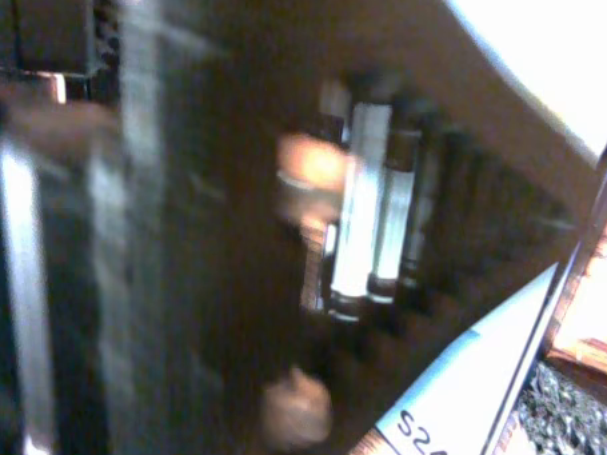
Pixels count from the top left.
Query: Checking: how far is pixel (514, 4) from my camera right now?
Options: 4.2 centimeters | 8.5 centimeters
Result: 8.5 centimeters
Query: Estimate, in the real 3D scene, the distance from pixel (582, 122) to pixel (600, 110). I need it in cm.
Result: 0.4 centimeters
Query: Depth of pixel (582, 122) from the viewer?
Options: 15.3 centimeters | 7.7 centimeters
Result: 7.7 centimeters
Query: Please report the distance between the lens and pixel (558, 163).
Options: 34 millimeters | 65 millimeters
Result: 65 millimeters
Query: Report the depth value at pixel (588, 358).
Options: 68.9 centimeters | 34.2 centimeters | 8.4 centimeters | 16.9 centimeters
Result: 8.4 centimeters
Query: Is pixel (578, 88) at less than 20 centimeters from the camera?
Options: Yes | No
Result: Yes
